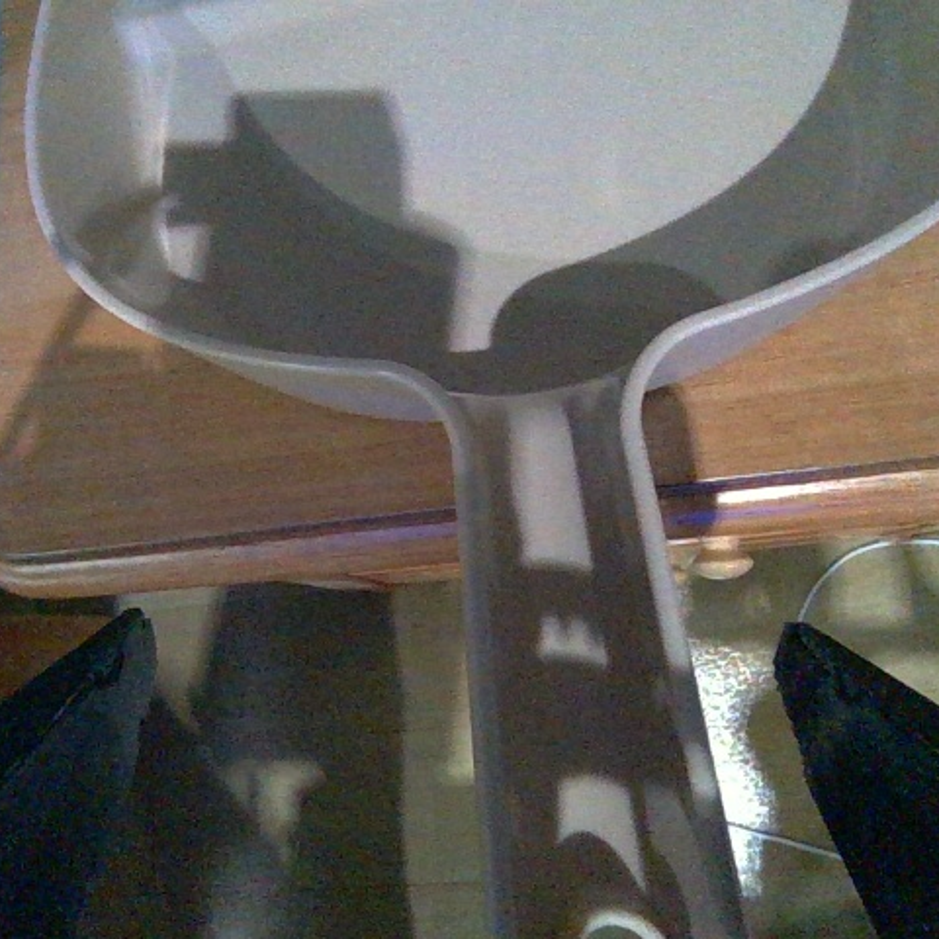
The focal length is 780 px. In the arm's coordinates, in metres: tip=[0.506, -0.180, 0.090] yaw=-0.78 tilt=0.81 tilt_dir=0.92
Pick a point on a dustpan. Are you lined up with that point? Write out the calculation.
Dustpan: at (552, 137)
Going straight down, the gripper lands at: (465, 650)
Gap right in the image: about 0.023 m
Gap up in the image: about 0.135 m
Image right, in the arm's axes = (cos(yaw), sin(yaw)) = (cos(-0.78), sin(-0.78)) = (0.711, -0.703)
Image up, in the arm's axes = (-sin(yaw), cos(yaw)) = (0.703, 0.711)
Move = gap right * image right + gap up * image up = 0.023 * (0.711, -0.703) + 0.135 * (0.703, 0.711) = (0.111, 0.080) m
New position = tip + move = (0.506, -0.180) + (0.111, 0.080) = (0.617, -0.100) m
Length of the move = sqrt(0.111^2 + 0.080^2) = 0.137 m
Lined up (within 0.02 m)? 0.137 >= 0.02, so no
